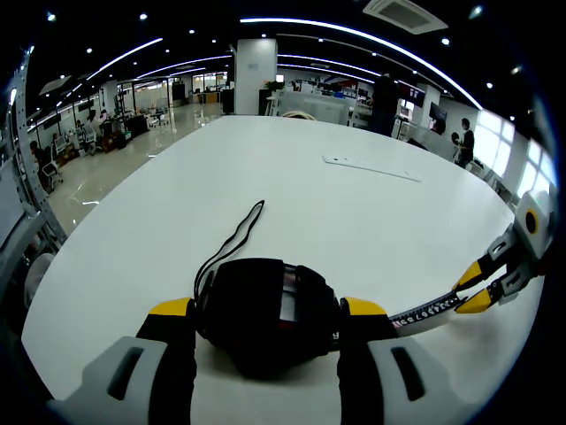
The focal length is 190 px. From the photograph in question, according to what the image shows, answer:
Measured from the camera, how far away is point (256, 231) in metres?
0.228

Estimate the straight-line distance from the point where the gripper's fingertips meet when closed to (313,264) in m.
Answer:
0.086

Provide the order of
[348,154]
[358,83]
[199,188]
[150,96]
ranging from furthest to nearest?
[358,83], [150,96], [348,154], [199,188]

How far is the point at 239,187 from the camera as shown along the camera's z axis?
0.305m

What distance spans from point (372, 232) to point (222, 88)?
6.308 meters

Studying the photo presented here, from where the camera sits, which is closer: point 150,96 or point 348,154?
point 348,154

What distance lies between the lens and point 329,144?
21.43 inches

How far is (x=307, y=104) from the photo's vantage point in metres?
1.047

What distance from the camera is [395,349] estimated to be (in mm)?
50

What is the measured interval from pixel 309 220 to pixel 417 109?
14.458ft

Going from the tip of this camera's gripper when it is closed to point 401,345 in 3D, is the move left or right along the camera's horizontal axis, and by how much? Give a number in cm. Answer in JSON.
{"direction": "right", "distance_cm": 4.9}

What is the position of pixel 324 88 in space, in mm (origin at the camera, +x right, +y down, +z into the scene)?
(1424, -3768, 4520)

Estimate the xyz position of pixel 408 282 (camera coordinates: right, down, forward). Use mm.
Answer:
(157, 82, 171)

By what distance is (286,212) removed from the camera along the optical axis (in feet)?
0.855

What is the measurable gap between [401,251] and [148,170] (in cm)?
51.4

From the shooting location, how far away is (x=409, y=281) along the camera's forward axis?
0.172 metres

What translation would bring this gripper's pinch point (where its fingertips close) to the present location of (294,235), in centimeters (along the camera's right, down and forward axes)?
(1.8, -3.2, 11.0)

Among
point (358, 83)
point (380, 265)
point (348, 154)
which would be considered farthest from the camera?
point (358, 83)

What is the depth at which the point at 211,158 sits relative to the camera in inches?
15.82

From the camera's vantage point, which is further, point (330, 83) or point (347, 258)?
point (330, 83)

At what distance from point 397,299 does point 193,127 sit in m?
4.270

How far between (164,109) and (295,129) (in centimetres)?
574.3

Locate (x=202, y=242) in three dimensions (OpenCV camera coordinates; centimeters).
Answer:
(-8.7, 3.3, 20.6)

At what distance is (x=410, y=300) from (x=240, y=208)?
25.1cm

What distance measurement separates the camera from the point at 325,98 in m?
1.009

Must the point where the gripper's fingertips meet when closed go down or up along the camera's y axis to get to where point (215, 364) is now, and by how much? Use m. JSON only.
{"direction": "down", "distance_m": 0.059}

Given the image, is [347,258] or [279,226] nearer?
[347,258]
